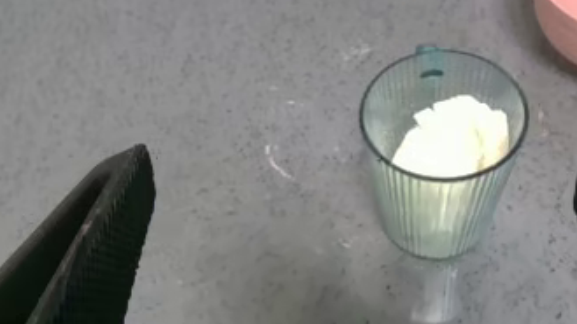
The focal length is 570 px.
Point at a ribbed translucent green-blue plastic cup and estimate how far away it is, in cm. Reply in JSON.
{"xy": [435, 209], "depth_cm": 29.6}
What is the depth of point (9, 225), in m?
0.426
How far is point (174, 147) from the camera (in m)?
0.442
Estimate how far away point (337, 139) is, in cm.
42.4
